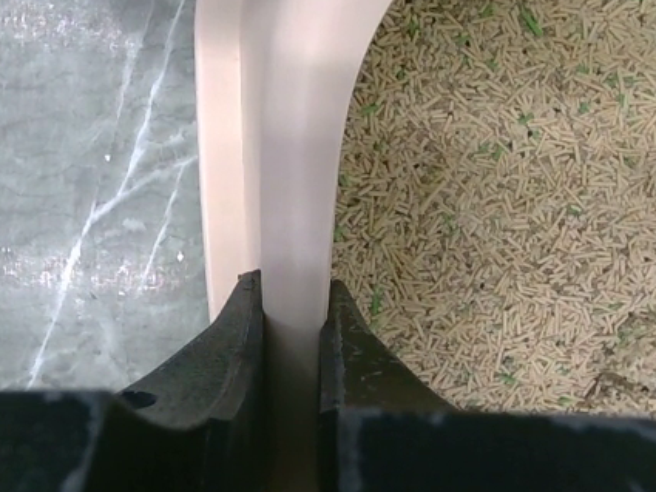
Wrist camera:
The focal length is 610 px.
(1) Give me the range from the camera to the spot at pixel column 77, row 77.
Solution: In this image, the depth of the spot at pixel column 77, row 77 is roughly 23.7 cm.
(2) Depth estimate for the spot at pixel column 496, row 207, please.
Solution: Relative to the camera, the spot at pixel column 496, row 207 sits at a depth of 25.2 cm.
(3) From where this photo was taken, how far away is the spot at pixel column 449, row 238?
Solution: From the lens, the spot at pixel column 449, row 238 is about 25.4 cm away.
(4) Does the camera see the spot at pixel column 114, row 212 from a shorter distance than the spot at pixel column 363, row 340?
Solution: no
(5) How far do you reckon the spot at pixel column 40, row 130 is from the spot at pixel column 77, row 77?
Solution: distance from the spot at pixel column 40, row 130 to the spot at pixel column 77, row 77 is roughly 2.6 cm
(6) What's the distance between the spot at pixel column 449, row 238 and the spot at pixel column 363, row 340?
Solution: The real-world distance between the spot at pixel column 449, row 238 and the spot at pixel column 363, row 340 is approximately 15.8 cm.
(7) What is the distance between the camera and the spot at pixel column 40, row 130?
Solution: The spot at pixel column 40, row 130 appears at a camera distance of 24.0 cm.
